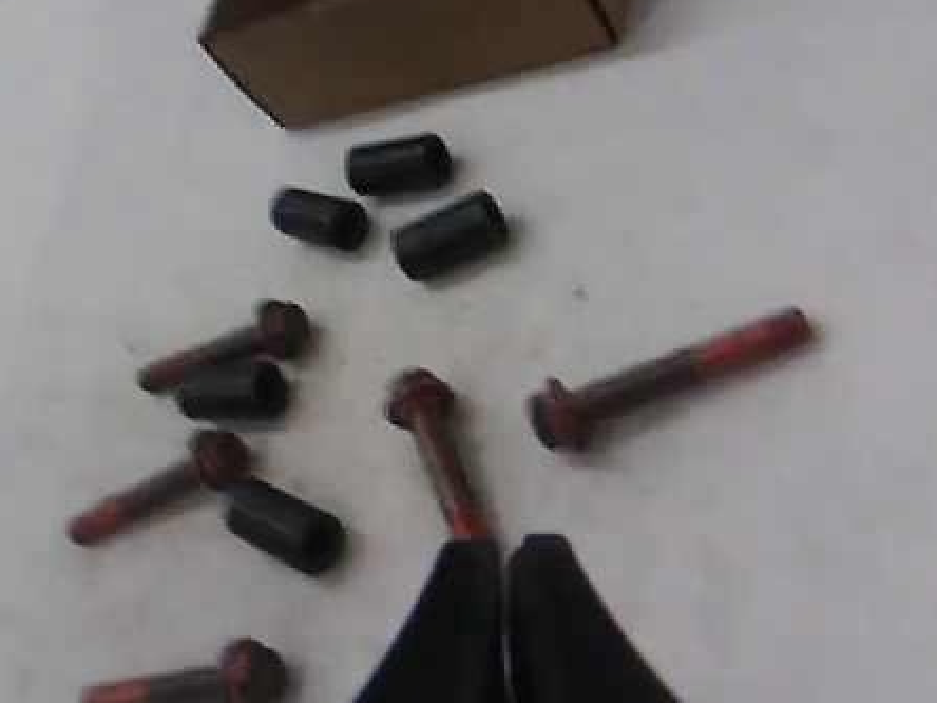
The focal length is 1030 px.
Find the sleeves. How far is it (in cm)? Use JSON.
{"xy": [446, 233], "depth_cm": 32.7}
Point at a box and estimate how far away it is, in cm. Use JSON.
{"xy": [414, 41], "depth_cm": 36.4}
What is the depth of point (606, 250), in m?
0.313
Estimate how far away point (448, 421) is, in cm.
30.6
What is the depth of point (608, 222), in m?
0.318
